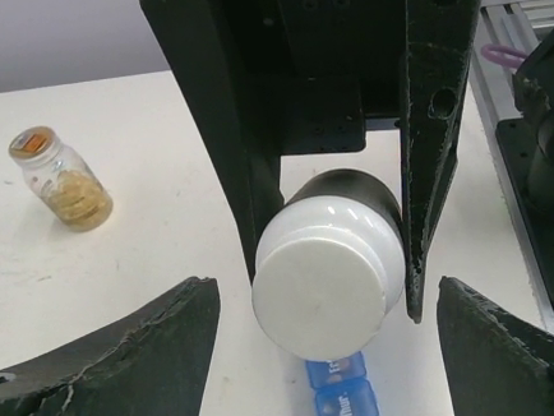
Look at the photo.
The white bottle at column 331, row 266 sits 1.2 cm from the gripper's fingertips.
